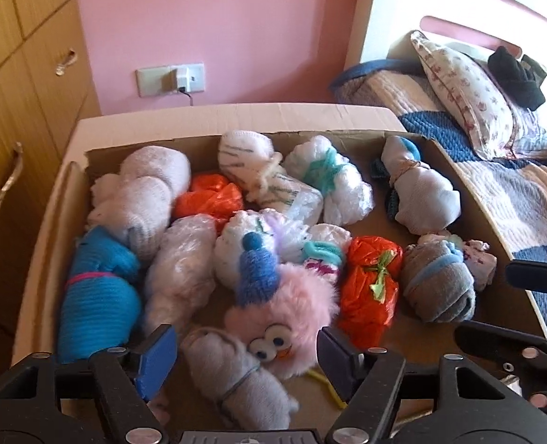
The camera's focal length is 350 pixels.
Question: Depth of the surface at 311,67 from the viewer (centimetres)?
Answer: 89.3 cm

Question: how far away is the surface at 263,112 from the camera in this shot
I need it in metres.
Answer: 0.394 m

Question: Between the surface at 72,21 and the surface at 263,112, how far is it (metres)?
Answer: 0.531 m

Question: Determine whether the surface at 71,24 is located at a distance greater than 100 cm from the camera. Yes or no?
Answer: No

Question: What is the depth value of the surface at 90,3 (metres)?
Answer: 0.605 m

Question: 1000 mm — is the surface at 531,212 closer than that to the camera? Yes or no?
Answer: Yes

